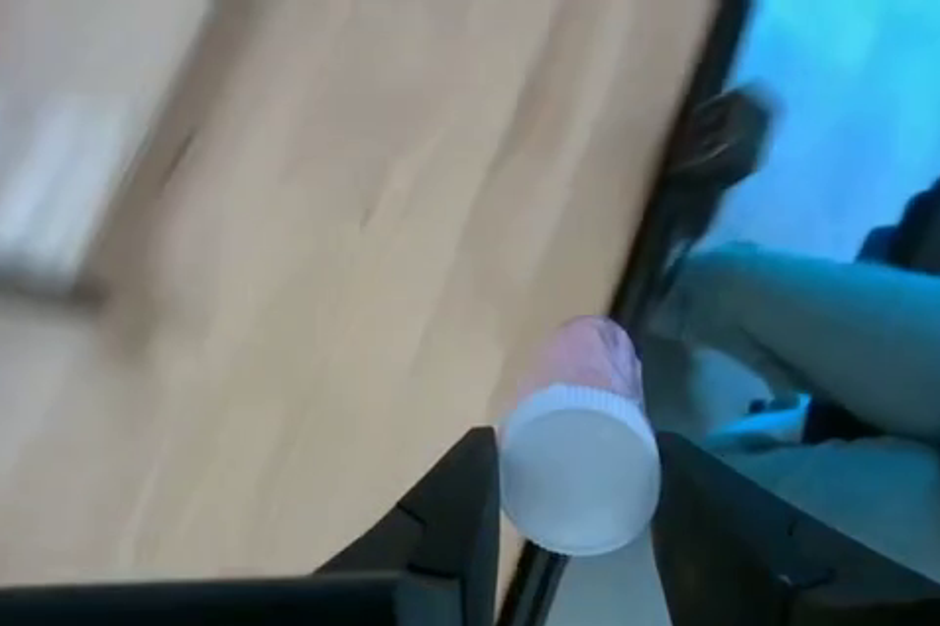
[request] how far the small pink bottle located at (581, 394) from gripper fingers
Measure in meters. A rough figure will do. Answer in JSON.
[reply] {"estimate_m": 0.02}
